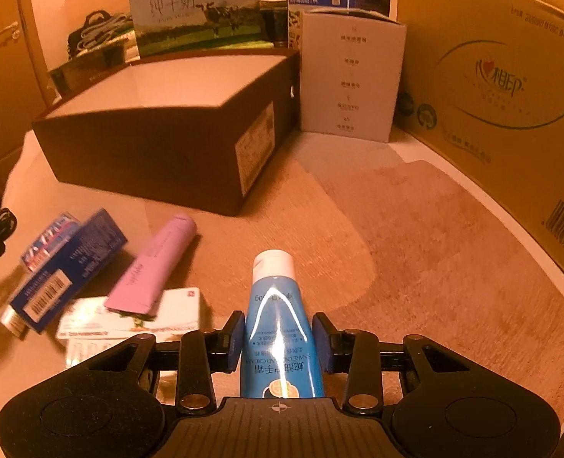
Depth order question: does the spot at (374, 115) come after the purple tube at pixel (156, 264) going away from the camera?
Yes
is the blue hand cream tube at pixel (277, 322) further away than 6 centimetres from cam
Yes
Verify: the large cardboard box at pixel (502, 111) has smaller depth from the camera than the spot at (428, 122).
Yes
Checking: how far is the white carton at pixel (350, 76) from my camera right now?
About 33 centimetres
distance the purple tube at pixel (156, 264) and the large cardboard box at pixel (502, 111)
About 40 centimetres
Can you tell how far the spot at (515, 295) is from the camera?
About 21 centimetres
